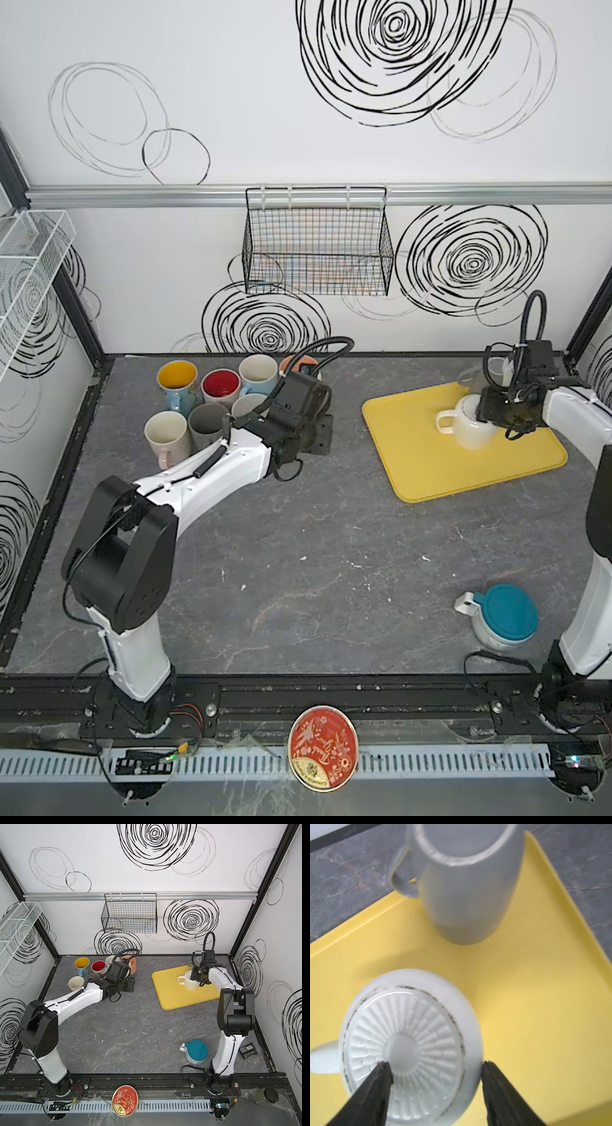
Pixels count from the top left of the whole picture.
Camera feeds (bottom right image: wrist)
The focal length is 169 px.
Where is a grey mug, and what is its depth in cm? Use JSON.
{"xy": [463, 889], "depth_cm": 9.9}
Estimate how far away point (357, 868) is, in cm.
21.5
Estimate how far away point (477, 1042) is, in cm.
8.8
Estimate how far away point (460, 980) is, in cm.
17.7
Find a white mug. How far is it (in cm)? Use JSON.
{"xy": [409, 1046], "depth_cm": 9.2}
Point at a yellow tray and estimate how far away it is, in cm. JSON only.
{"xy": [540, 1007], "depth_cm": 16.0}
